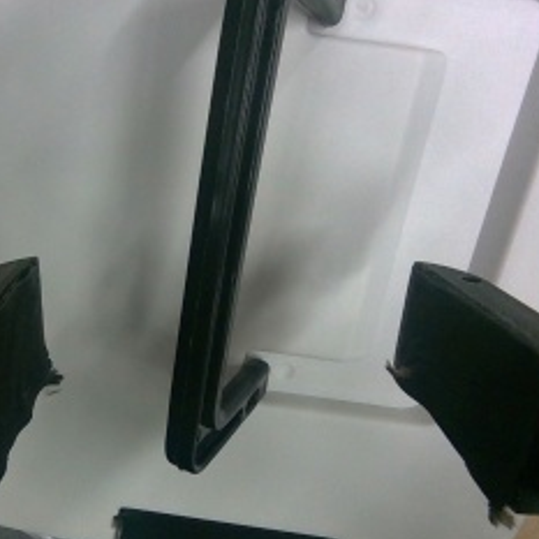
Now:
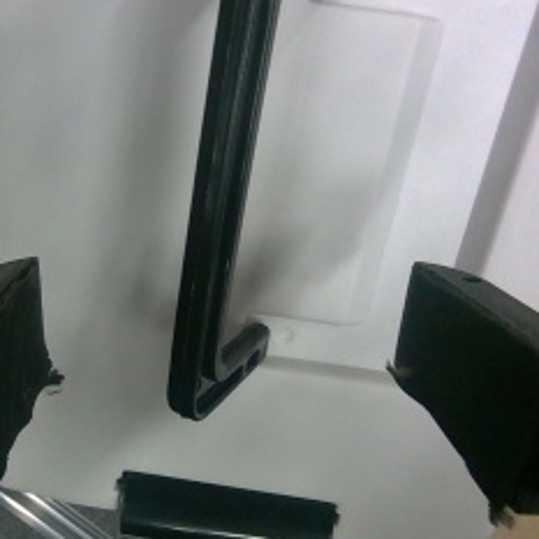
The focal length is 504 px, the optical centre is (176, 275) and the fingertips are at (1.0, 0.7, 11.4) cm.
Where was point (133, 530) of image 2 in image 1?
out of view
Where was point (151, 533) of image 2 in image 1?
out of view
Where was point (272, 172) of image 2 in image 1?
[278, 181]
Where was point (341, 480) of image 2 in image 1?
[340, 511]
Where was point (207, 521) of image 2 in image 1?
out of view
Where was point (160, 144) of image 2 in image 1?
[158, 171]
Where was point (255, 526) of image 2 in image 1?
out of view
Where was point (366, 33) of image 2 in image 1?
[369, 62]
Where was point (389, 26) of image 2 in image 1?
[392, 57]
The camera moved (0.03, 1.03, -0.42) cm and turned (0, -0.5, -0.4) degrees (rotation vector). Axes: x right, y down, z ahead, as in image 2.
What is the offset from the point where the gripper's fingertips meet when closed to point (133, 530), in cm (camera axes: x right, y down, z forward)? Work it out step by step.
Same point in image 1: out of view, so can't triangulate
Estimated depth ≈ 16.2 cm
Right of the camera = (x − centre x) × depth ÷ focal length = (133 − 176) × 16.2 ÷ 504 = -1.4 cm
Down from the camera = (y − centre y) × depth ÷ focal length = (530 − 275) × 16.2 ÷ 504 = 8.2 cm
From the fingertips = (right, down, depth) − fingertips = (-1.4, 8.2, 16.2) − (1.0, 0.7, 11.4) = (-2.4, 7.5, 4.8) cm
Between the fingers? no
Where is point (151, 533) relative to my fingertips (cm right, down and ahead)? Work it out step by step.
Same point in image 1: out of view, so can't triangulate
Estimated depth ≈ 16.1 cm
Right of the camera = (x − centre x) × depth ÷ focal length = (151 − 176) × 16.1 ÷ 504 = -0.8 cm
Down from the camera = (y − centre y) × depth ÷ focal length = (533 − 275) × 16.1 ÷ 504 = 8.2 cm
From the fingertips = (right, down, depth) − fingertips = (-0.8, 8.2, 16.1) − (1.0, 0.7, 11.4) = (-1.8, 7.5, 4.7) cm
Between the fingers? no
